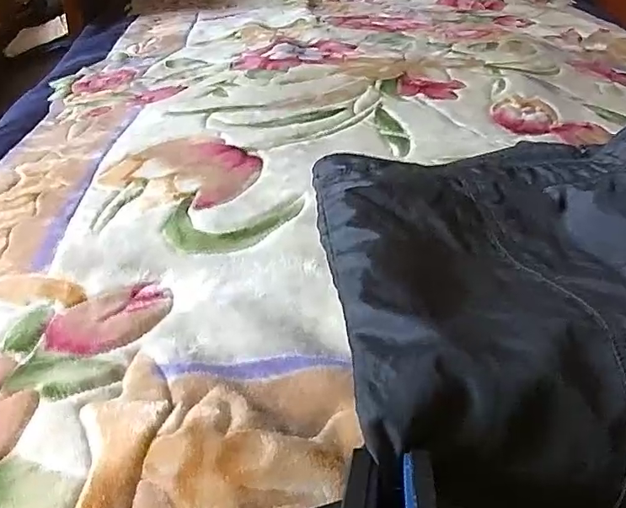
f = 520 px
Operator: Estimate how far from the lens the spot at (73, 185) is. A rough figure will do. Tell me briefly.
Robot: The spot at (73, 185) sits about 46 centimeters away.
Operator: Find the distance between the spot at (102, 185) and the camera. A rough figure will do. Tell me briefly.
Robot: It's about 46 centimeters away.
Operator: Estimate the distance that separates the spot at (112, 376) and the spot at (510, 130). A rough figure will do. Tell me briefly.
Robot: roughly 46 centimeters
Operator: Depth to the spot at (484, 68), please. A rough figure will do. Tell me briefly.
Robot: Around 71 centimeters.
Operator: The spot at (73, 185) and the spot at (484, 68): distance? A rough figure will do. Tell me briefly.
Robot: About 57 centimeters, straight-line.
Operator: Which is closer: the spot at (98, 327), the spot at (112, 376)? Tell me briefly.
Robot: The spot at (112, 376) is closer to the camera.
